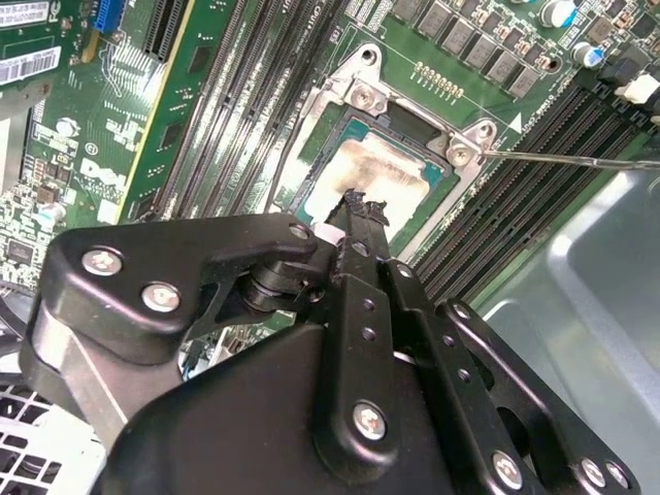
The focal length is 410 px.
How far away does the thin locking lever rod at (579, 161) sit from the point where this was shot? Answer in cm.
12.3 cm
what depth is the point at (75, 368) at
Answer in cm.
6.6 cm
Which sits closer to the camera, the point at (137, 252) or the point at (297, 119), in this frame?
the point at (137, 252)
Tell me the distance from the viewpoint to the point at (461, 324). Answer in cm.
11.2 cm
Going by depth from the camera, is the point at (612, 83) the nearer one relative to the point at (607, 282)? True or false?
true
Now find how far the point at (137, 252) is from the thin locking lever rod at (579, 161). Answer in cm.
12.4 cm
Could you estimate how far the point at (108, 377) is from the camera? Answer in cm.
6.2 cm
